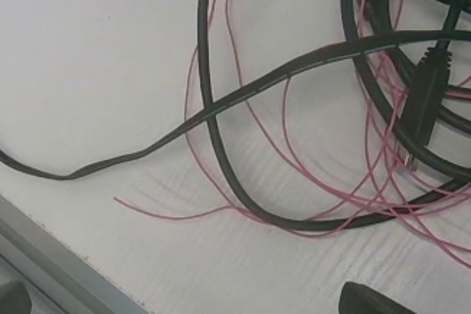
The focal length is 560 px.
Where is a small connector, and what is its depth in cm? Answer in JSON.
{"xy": [434, 69], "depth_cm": 24.0}
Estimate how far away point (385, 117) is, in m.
0.245
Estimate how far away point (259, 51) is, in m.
0.297
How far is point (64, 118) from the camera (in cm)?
34.2
